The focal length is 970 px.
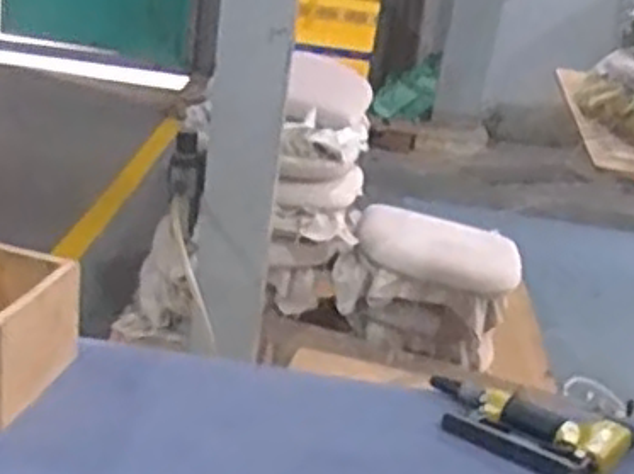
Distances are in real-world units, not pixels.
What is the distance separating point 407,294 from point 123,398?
1396 millimetres

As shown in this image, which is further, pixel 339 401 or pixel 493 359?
pixel 493 359

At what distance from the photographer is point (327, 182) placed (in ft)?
8.188

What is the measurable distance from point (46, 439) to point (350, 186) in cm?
164.2

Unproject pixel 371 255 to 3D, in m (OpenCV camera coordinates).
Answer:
(0.143, 0.051, 2.580)

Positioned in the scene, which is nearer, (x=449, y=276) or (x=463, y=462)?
(x=463, y=462)

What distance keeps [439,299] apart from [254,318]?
2.733 ft

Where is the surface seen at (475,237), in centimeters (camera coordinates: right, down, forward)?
(42.6, 0.1, 264.7)

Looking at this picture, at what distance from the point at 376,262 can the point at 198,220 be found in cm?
90.0

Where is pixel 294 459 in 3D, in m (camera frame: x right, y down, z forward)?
(-0.025, 0.248, 1.076)

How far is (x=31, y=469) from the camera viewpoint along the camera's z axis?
0.993m

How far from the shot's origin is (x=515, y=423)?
1180 mm

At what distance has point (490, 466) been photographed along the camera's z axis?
111.8 centimetres

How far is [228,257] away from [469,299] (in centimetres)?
88.6

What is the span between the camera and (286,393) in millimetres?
1196

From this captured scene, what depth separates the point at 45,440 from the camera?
104.4cm

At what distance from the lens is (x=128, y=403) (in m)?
1.142

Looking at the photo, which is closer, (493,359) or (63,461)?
(63,461)

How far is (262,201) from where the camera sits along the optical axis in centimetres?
172.8

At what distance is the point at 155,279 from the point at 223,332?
930 mm

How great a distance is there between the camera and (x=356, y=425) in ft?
3.757

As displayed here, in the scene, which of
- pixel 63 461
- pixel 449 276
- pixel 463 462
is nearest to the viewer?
pixel 63 461

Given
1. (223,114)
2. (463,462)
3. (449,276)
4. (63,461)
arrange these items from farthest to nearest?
(449,276) > (223,114) > (463,462) > (63,461)
